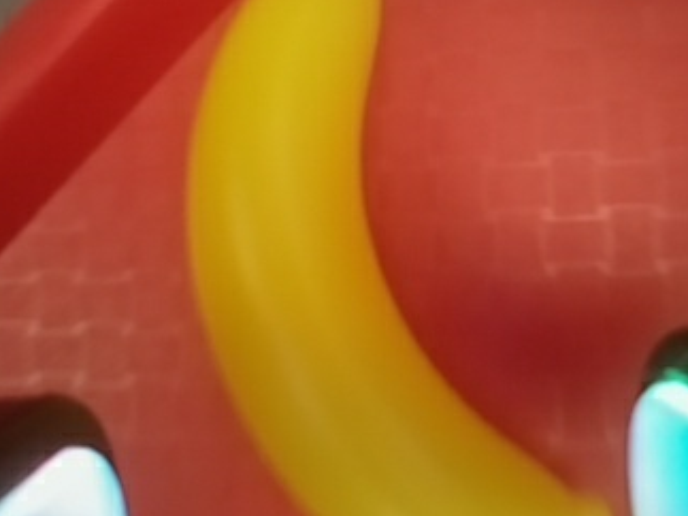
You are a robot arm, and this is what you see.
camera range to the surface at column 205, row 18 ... 11 cm
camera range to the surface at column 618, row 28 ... 10 cm
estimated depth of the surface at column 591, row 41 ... 10 cm
